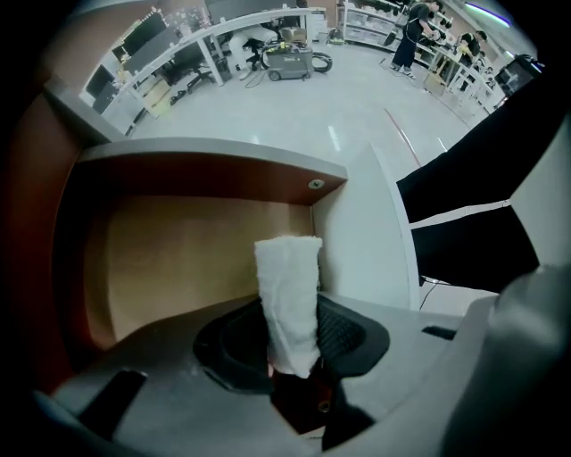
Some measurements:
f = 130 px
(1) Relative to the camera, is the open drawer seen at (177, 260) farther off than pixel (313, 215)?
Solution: no
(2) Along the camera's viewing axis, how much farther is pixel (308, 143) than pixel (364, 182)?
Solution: around 692mm
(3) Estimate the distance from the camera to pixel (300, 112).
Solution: around 844mm
